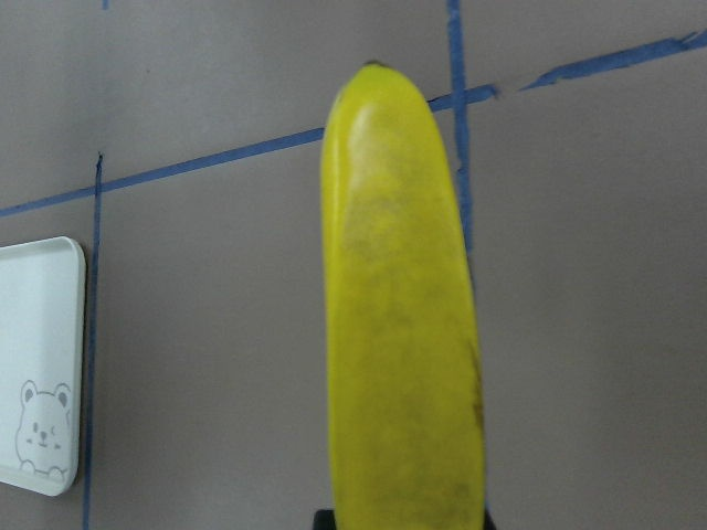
estimated depth of the spot at pixel (88, 243): 54.6 centimeters.
estimated depth of the spot at pixel (191, 219): 46.8 centimeters.
estimated depth of the spot at pixel (486, 210): 32.9 centimeters.
estimated depth of the spot at pixel (98, 371): 51.7 centimeters.
